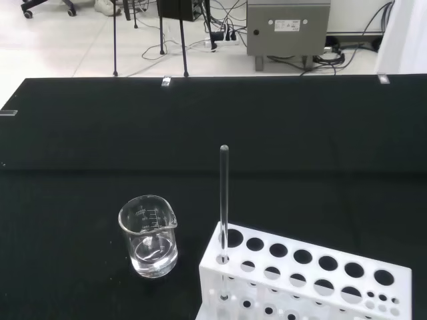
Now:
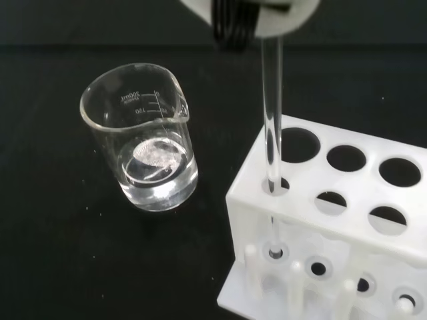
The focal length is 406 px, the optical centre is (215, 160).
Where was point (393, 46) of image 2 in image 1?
[287, 170]
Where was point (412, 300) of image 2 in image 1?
[294, 316]
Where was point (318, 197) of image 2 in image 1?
[242, 263]
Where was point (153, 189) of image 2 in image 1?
[151, 264]
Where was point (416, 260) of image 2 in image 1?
[283, 289]
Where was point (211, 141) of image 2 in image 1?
[183, 233]
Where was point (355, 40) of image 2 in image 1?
[265, 166]
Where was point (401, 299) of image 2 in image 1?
[288, 315]
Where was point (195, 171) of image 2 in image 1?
[176, 254]
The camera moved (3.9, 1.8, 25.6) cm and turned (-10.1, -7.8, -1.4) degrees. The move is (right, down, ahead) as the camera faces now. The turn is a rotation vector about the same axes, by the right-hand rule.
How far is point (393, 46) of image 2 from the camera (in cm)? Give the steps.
Same point in image 1: (287, 170)
Lens distortion: small
Corrected for the turn = (287, 170) rotated by (10.1, 7.8, 1.4) degrees = (348, 99)
Disparity in y = 99 - 46 = 53 px
Pixels from centre = 99 - 160 = -61 px
Depth = (focal length · move down - pixels from centre · move ahead) / disparity = (406 · 1.8 - (-61) · 25.6) / 53 = (730.8 - (-1561.6)) / 53 = 2292.4 / 53 = 43.3 cm
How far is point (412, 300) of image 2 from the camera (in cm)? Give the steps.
Same point in image 1: (294, 316)
Lens distortion: small
Corrected for the turn = (294, 316) rotated by (10.1, 7.8, 1.4) degrees = (345, 245)
Disparity in x = 345 - 412 = -67 px
Pixels from centre = 345 - 215 = 130 px
Depth = (focal length · move right - pixels from centre · move ahead) / disparity = (406 · 3.9 - 130 · 25.6) / (-67) = (1583.4 - 3328) / (-67) = -1744.6 / (-67) = 26.0 cm
